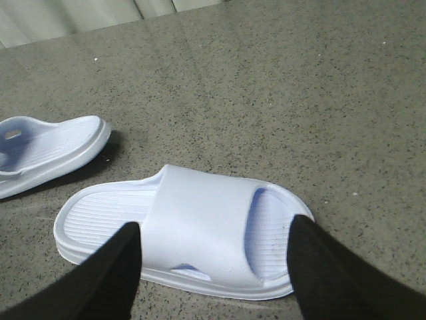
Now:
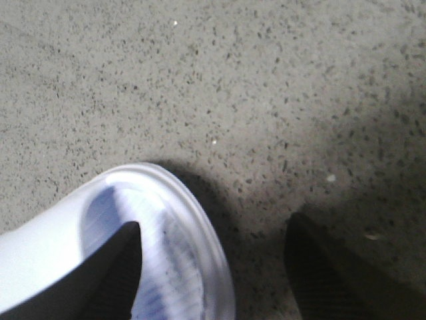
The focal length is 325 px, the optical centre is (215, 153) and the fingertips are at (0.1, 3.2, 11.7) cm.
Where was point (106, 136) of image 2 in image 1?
[259, 162]
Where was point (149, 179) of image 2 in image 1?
[292, 197]
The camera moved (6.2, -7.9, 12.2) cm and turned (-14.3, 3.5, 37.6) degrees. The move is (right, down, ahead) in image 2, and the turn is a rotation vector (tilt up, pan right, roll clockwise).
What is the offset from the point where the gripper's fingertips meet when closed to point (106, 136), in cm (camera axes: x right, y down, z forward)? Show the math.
Match in image 1: (259, 162)
Lens distortion: small
With the camera's turn undone = (259, 162) rotated by (14.3, -3.5, -37.6) degrees = (211, 62)
Disparity in x = 211 - 106 = 105 px
Pixels from centre = 211 - 215 = -4 px
Depth = (focal length · move right - pixels from centre · move ahead) / disparity = (325 · 6.2 - (-4) · 12.2) / 105 = (2015 - (-48.8)) / 105 = 2063.8 / 105 = 19.7 cm
Right of the camera = (x - centre x) · depth / focal length = (106 - 215) · 19.7 / 325 = -6.6 cm
Down from the camera = (y - centre y) · depth / focal length = (136 - 153) · 19.7 / 325 = -1.0 cm
From the fingertips = (right, down, depth) - fingertips = (-6.6, -1.0, 19.7) - (0.1, 3.2, 11.7) = (-6.7, -4.2, 8.0) cm
If I closed now, would that point be between the fingertips? no
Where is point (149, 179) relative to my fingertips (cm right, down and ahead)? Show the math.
Match in image 1: (292, 197)
Lens distortion: small
With the camera's turn undone = (292, 197) rotated by (14.3, -3.5, -37.6) degrees = (259, 71)
Disparity in x = 259 - 149 = 110 px
Pixels from centre = 259 - 215 = 44 px
Depth = (focal length · move right - pixels from centre · move ahead) / disparity = (325 · 6.2 - 44 · 12.2) / 110 = (2015 - 536.8) / 110 = 1478.2 / 110 = 13.4 cm
Right of the camera = (x - centre x) · depth / focal length = (149 - 215) · 13.4 / 325 = -2.7 cm
Down from the camera = (y - centre y) · depth / focal length = (179 - 153) · 13.4 / 325 = 1.1 cm
From the fingertips = (right, down, depth) - fingertips = (-2.7, 1.1, 13.4) - (0.1, 3.2, 11.7) = (-2.8, -2.1, 1.7) cm
If I closed now, would that point be between the fingertips? no
